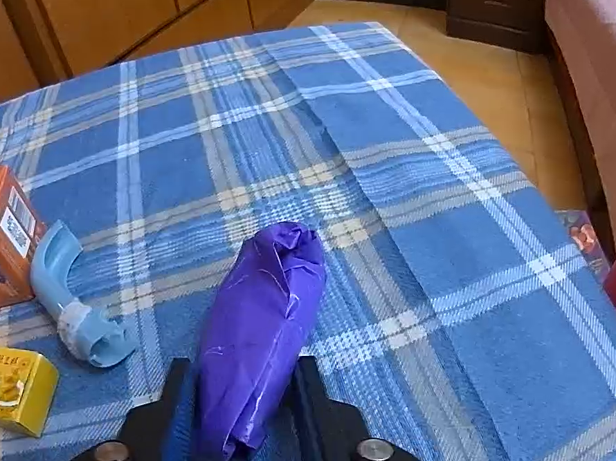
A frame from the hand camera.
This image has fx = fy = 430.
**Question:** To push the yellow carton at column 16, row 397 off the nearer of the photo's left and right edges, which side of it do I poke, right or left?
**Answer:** right

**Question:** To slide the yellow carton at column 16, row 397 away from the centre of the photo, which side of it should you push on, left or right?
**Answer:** right

